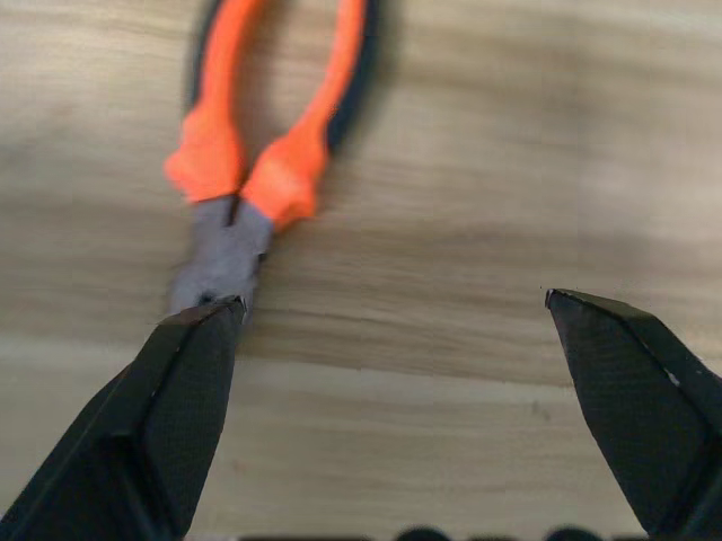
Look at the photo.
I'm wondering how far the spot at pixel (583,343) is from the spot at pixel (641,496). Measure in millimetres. 28mm.
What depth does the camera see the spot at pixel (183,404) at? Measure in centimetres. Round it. 7cm.
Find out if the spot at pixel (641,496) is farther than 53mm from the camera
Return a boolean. True
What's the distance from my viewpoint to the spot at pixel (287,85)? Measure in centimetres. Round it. 13cm.
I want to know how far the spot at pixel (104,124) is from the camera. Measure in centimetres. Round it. 13cm.
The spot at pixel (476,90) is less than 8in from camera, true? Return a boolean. True
